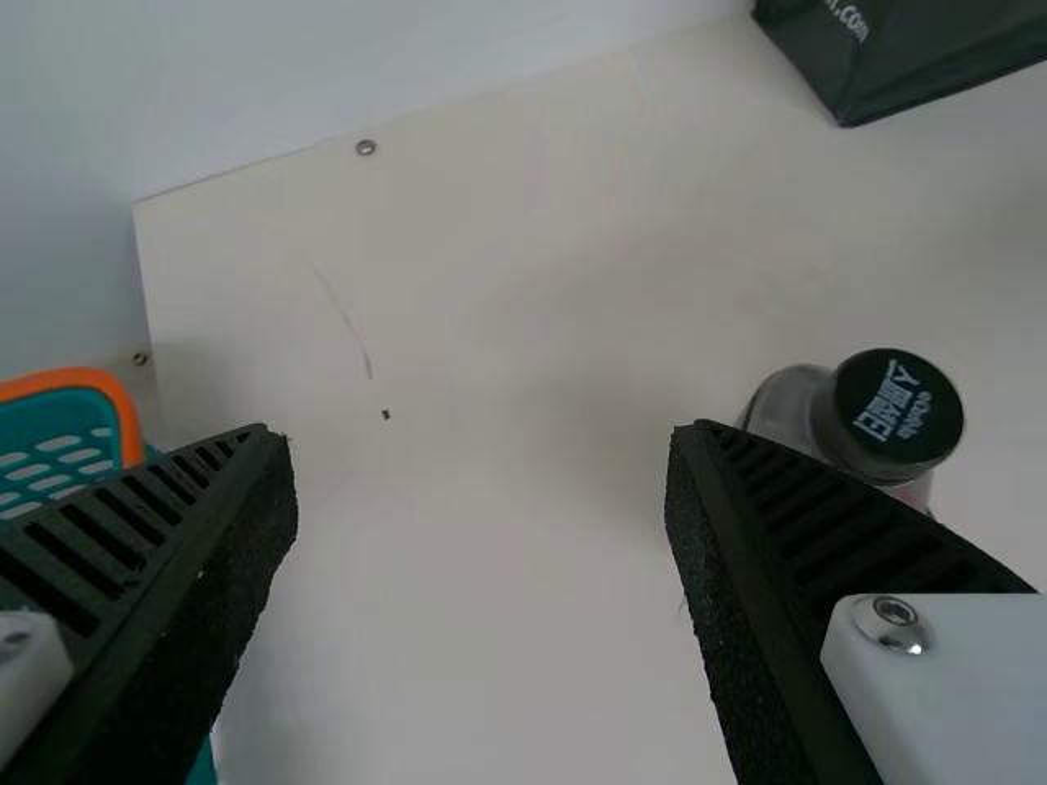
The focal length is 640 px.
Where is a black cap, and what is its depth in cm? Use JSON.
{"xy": [889, 409], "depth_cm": 18.2}
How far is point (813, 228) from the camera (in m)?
0.41
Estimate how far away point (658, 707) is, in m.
0.30
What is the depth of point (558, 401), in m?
0.37
